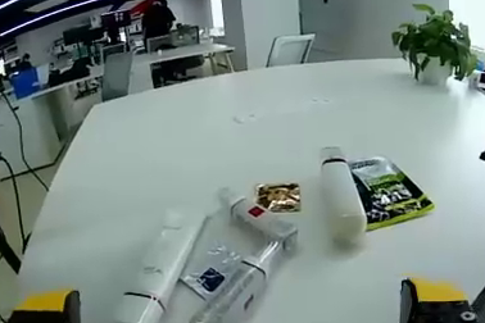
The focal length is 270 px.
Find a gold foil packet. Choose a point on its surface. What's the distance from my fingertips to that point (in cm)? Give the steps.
Where the fingertips would meet: at (232, 265), depth ≈ 12.4 cm
Gold foil packet: at (279, 198), depth ≈ 37.1 cm
Forward = object depth − fingertip depth = 37.1 − 12.4 = 24.7 cm
Right of the fingertips ≈ 6.0 cm
Down from the fingertips ≈ 0.0 cm
Total distance = √(forward² + right² + down²) = √(24.7² + 6.0² + 0.0²) = 25.4 cm
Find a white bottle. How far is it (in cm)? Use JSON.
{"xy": [341, 200], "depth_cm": 29.2}
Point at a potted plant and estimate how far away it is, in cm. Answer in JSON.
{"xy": [435, 46], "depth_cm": 75.4}
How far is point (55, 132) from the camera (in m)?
2.375
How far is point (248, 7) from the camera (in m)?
2.588
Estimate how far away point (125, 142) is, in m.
0.608
